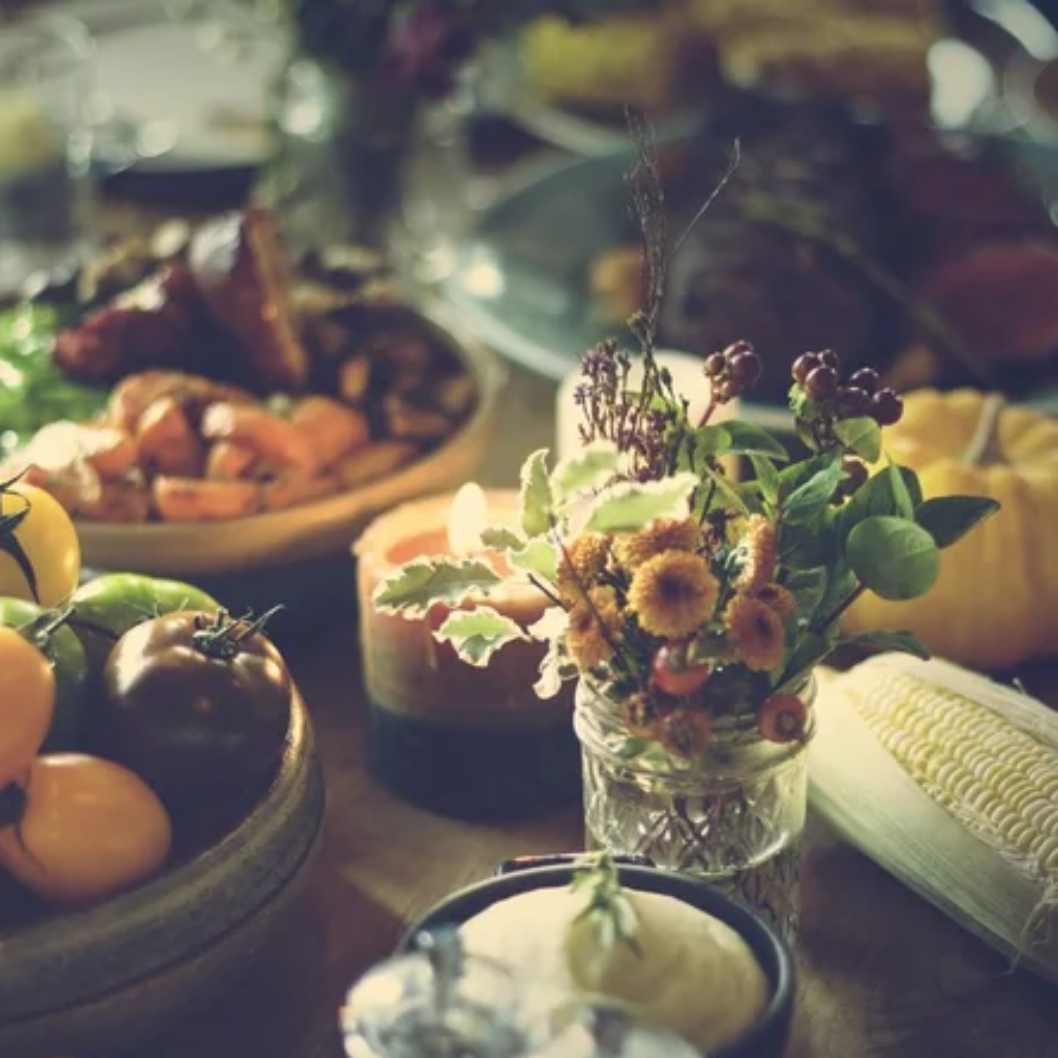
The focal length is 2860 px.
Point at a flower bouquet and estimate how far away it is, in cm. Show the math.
Pixel: (702, 590)
Edges: (645, 155), (659, 861)
Apparent size = √((659 − 645)² + (861 − 155)²) = 706 px
True size ≈ 21.4 cm
Depth = focal length × true size / apparent size = 2860 × 21.4 / 706 = 86.7 cm
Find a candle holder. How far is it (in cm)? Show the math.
Pixel: (452, 697)
Edges: (391, 512), (507, 819)
Apparent size = √((507 − 391)² + (819 − 512)²) = 328 px
True size ≈ 11.6 cm
Depth = focal length × true size / apparent size = 2860 × 11.6 / 328 = 101.1 cm
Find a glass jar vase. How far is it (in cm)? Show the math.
Pixel: (700, 804)
Edges: (578, 742), (800, 852)
Apparent size = √((800 − 578)² + (852 − 742)²) = 248 px
True size ≈ 7.8 cm
Depth = focal length × true size / apparent size = 2860 × 7.8 / 248 = 90.0 cm
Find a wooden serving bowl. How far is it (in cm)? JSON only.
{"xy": [284, 526], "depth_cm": 109.8}
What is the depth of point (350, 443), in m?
1.153
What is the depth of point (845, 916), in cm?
96.6
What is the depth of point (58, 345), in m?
1.219
